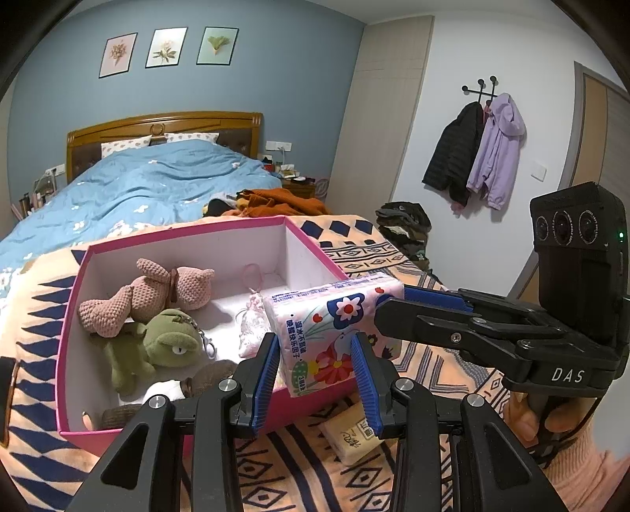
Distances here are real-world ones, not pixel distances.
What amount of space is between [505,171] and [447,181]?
0.395m

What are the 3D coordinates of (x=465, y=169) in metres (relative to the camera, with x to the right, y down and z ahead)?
(0.848, -0.618, 1.092)

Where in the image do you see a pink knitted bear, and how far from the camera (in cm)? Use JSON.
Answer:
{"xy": [158, 291], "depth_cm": 23.5}

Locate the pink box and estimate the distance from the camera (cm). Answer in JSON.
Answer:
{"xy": [189, 240], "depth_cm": 28.6}

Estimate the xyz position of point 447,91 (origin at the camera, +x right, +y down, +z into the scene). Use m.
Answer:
(0.899, -1.278, 1.113)

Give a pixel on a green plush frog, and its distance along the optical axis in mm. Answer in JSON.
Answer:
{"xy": [158, 351], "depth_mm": 192}

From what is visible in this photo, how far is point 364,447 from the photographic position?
0.616 feet

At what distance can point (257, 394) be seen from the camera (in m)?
0.074

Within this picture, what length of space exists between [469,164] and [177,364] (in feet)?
4.990

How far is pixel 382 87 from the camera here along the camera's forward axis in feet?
5.072

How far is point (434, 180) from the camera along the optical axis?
4.458ft

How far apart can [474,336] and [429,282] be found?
0.434 metres

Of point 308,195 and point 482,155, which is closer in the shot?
point 482,155

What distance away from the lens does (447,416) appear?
62 millimetres

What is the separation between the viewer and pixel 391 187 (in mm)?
1759

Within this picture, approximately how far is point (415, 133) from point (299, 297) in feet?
6.096

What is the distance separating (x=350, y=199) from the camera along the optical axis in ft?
7.283

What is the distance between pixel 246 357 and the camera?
253mm

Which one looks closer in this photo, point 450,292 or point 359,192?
point 450,292

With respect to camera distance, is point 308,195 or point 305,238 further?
point 308,195
